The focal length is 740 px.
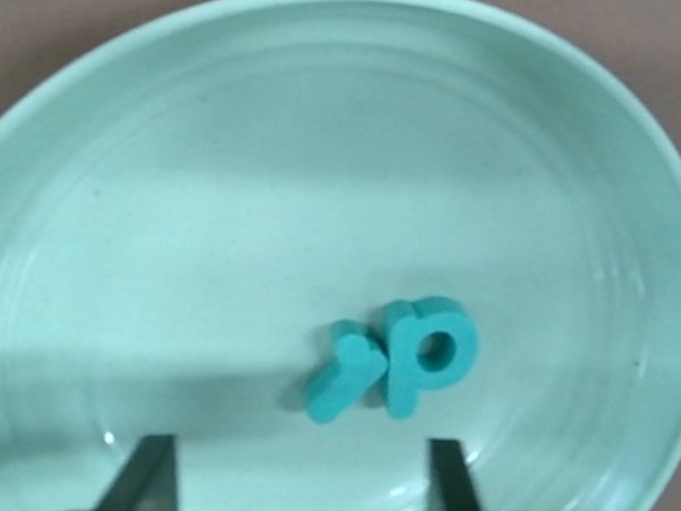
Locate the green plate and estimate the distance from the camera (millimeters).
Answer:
[121, 165], 165 millimeters

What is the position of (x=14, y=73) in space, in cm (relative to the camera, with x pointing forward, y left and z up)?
(15.8, 7.0, 3.9)

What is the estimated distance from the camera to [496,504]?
223 millimetres

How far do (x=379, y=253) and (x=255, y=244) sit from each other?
0.032 metres

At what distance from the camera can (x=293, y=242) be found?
0.183m

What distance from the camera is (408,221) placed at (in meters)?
0.186

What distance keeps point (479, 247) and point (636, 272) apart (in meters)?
0.042

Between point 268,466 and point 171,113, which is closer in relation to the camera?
point 171,113

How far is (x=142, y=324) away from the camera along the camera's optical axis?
18.4cm

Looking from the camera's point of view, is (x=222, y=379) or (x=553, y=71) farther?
(x=222, y=379)

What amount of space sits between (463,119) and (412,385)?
0.071m

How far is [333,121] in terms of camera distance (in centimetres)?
17.1

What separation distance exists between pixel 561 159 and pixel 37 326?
5.21 inches

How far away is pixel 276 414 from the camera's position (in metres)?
0.202

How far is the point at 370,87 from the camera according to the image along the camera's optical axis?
168 mm

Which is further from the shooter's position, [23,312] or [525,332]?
[525,332]

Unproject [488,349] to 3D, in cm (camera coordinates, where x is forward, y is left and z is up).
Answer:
(20.5, -4.1, -2.6)

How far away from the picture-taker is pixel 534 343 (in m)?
0.207
